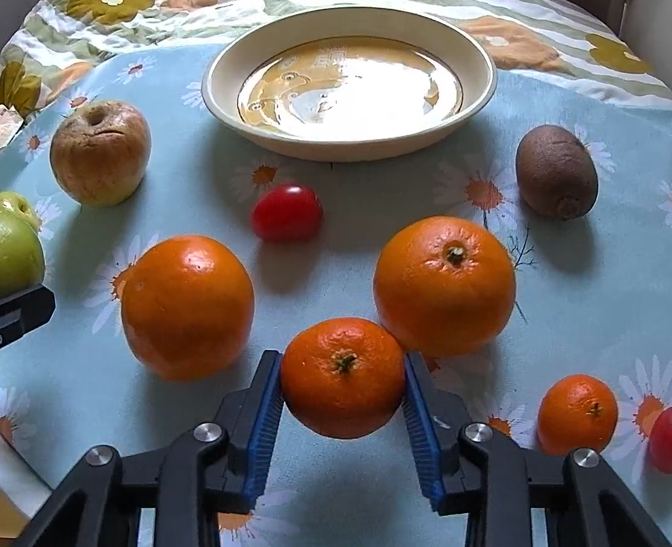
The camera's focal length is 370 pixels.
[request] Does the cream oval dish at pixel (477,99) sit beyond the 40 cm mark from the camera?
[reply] nope
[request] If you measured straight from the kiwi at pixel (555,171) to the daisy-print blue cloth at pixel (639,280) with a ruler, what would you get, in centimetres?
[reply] roughly 8 cm
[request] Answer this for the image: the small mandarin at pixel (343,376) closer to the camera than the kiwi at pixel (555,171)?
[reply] yep
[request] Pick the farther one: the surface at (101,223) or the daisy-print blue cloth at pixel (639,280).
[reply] the surface at (101,223)
